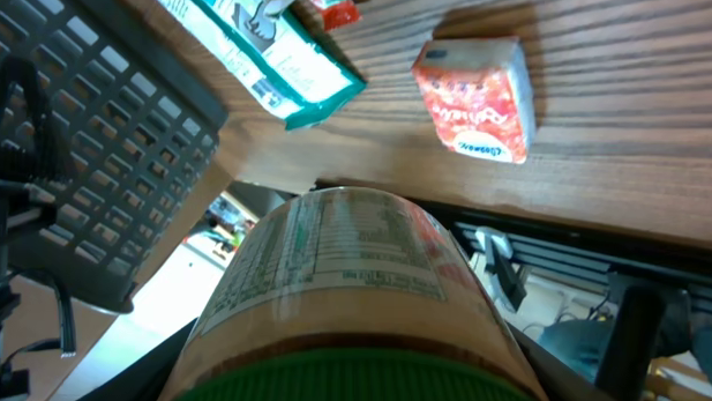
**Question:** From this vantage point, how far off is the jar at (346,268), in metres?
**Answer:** Approximately 0.070 metres

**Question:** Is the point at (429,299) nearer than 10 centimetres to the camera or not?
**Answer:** Yes

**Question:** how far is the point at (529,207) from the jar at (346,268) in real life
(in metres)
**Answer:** Approximately 0.269 metres

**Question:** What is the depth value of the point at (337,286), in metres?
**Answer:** Approximately 0.066 metres

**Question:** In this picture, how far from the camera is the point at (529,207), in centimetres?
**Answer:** Approximately 29.9 centimetres

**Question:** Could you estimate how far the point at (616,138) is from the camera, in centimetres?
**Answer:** Approximately 19.8 centimetres

